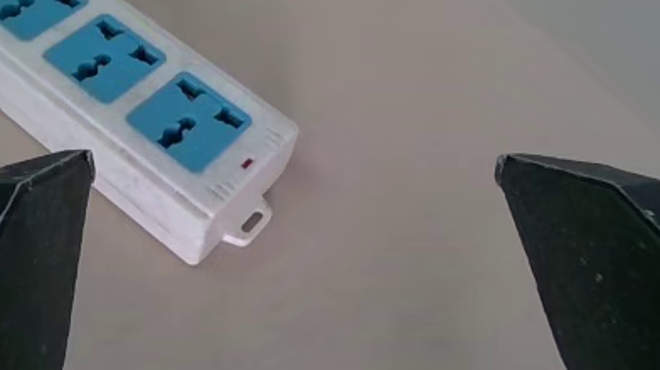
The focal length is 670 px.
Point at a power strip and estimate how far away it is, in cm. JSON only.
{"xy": [191, 148], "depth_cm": 23.8}
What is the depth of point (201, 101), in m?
0.252
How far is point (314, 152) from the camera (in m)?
0.294
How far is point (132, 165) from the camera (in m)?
0.234
